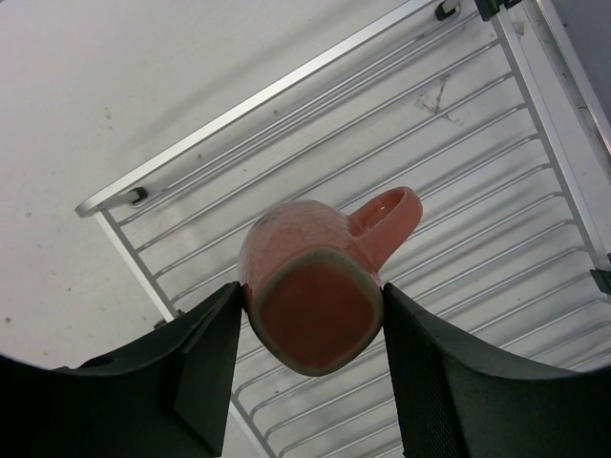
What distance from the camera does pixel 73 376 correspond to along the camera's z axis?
47mm

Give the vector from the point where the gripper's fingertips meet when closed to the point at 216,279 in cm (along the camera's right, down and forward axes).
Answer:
(-8.7, 2.2, 19.4)

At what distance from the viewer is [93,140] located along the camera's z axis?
1.046ft

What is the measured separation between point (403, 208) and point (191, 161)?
219mm

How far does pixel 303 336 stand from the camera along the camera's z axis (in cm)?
13.0

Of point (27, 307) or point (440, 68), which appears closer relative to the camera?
point (440, 68)

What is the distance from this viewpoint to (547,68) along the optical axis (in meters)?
0.303

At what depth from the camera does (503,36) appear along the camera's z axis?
0.236m

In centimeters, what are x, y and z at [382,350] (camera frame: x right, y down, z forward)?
(6.6, 11.0, 35.6)

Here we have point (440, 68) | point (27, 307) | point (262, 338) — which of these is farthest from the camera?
point (27, 307)

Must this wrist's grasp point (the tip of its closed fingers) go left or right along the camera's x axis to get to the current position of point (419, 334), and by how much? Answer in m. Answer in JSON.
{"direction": "right", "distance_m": 0.028}

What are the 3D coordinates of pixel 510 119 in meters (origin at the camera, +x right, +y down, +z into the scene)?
(0.164, -0.096, 0.311)

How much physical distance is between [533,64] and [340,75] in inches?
6.20

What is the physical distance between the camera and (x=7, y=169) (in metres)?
0.325

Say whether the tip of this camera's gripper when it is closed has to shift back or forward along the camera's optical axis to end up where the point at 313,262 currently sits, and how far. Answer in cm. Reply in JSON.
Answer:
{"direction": "back", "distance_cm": 2.3}

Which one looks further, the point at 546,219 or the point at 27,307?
the point at 27,307

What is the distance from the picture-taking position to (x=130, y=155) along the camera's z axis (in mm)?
321

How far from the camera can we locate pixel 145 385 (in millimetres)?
66

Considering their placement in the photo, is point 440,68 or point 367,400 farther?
point 367,400

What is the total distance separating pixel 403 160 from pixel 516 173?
0.324 ft

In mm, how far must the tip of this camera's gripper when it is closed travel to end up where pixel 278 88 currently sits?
123

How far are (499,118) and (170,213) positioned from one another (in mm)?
293

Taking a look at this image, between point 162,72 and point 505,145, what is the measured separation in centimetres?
29.2

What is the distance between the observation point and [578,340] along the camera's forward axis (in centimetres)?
35.2

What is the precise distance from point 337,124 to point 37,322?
1.105ft

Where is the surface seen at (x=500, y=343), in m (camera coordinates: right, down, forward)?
(0.178, 0.103, 0.353)

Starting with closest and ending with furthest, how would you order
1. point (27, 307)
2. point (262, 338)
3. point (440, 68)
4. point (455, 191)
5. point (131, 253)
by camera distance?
point (262, 338), point (131, 253), point (440, 68), point (455, 191), point (27, 307)
